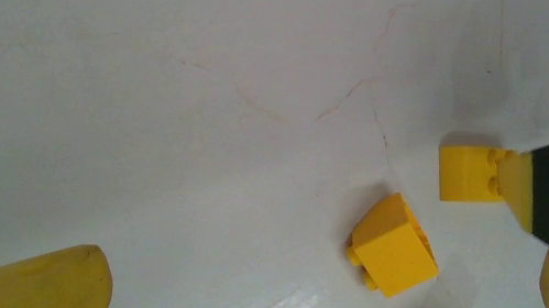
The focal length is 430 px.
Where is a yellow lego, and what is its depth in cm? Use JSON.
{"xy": [391, 249], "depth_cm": 19.7}
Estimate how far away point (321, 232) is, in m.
0.204
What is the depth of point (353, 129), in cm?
22.3
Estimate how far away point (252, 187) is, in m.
0.188
